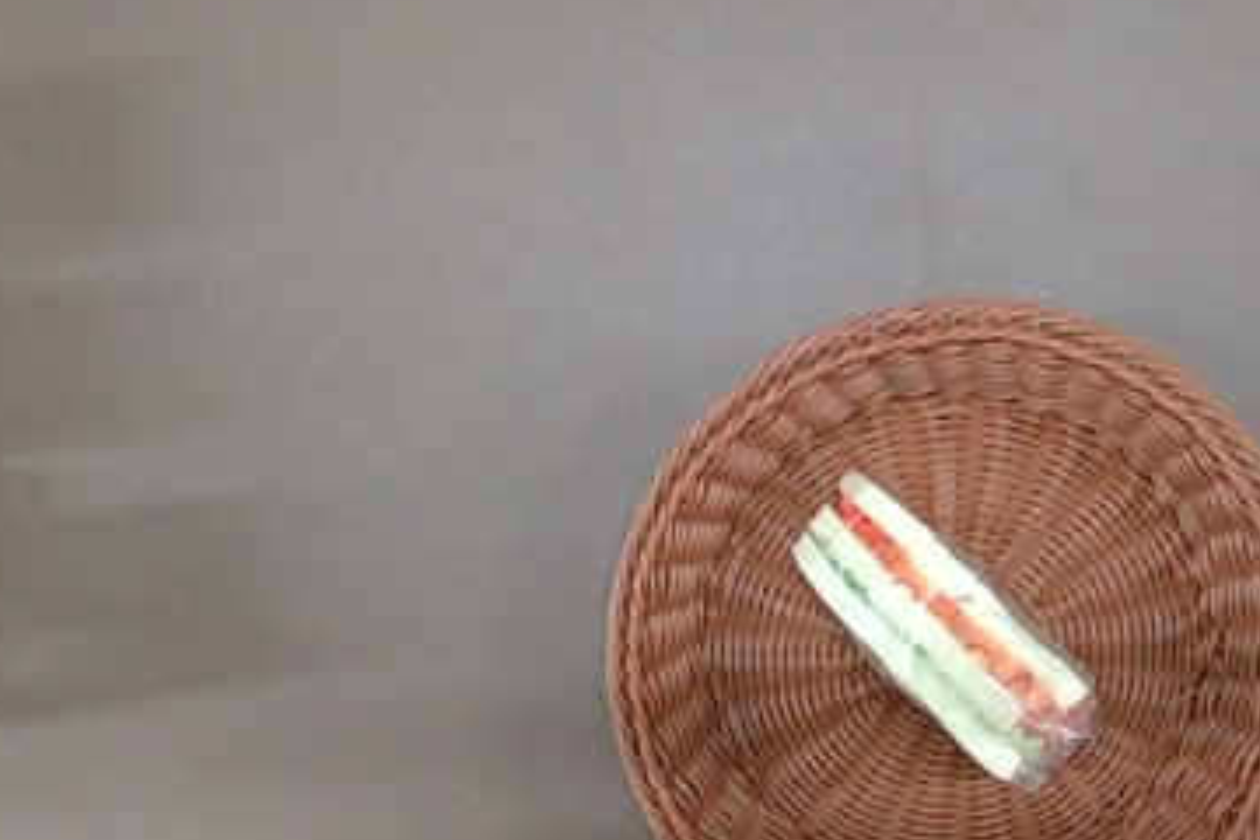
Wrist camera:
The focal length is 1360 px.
Suppose a half-photo thumbnail must exclude the sandwich. Which half, left or right, should it show?
A) left B) right
-> A
If a lidar swept both from the same distance, which of the sandwich or the basket located at (712, 764) would it hit with more beams?
A) the basket B) the sandwich
-> A
Would making a life-size cutout of the sandwich as large as the basket located at (712, 764) really is require scaling it up?
A) yes B) no
-> A
